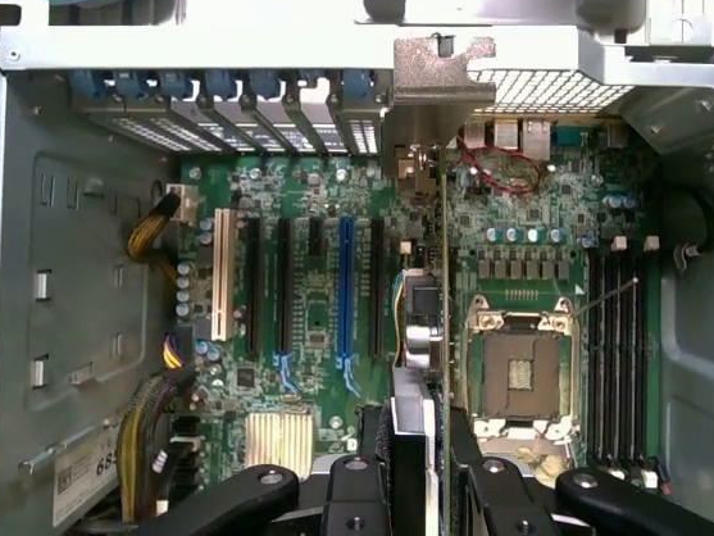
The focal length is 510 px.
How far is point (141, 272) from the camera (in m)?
0.311
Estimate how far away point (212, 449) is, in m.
0.339
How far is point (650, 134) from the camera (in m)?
0.273
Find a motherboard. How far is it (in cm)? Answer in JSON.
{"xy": [307, 254], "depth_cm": 34.2}
